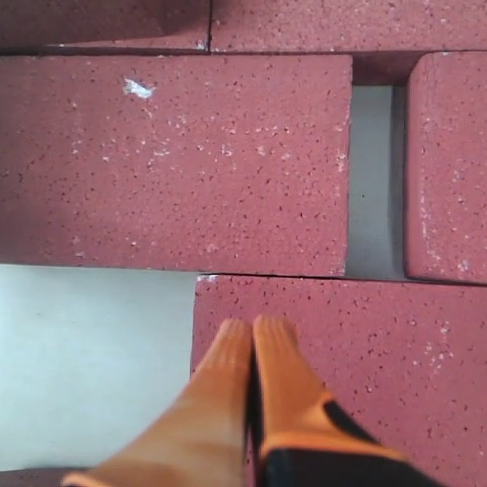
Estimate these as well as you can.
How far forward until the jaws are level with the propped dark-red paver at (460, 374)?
9.8 cm
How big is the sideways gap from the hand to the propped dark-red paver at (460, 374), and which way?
9.9 cm right
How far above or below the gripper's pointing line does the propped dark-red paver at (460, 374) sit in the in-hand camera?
8.1 cm down
